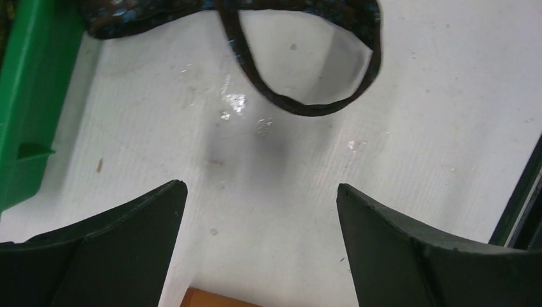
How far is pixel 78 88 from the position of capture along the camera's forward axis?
217mm

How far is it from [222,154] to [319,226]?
0.10 m

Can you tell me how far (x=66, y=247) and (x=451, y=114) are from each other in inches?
10.38

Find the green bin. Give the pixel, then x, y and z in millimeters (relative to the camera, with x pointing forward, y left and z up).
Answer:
(25,96), at (165, 147, 37)

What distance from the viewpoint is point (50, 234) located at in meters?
0.08

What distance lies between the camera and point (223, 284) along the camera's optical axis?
0.25 metres

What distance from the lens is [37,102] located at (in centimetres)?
18.2

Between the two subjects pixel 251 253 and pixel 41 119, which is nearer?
pixel 41 119

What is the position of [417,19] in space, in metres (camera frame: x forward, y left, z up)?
(0.214, -0.116, 0.108)

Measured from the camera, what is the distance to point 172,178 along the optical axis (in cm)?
23.2

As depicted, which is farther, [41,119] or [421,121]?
[421,121]

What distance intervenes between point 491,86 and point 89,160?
0.34 m

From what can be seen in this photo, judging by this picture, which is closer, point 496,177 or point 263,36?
point 263,36

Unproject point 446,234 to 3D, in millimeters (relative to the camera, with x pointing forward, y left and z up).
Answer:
(81, -52, -23)

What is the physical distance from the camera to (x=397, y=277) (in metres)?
0.08

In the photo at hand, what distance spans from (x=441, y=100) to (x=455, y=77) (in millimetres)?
21

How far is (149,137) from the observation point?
0.740 feet

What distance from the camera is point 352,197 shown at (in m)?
0.12
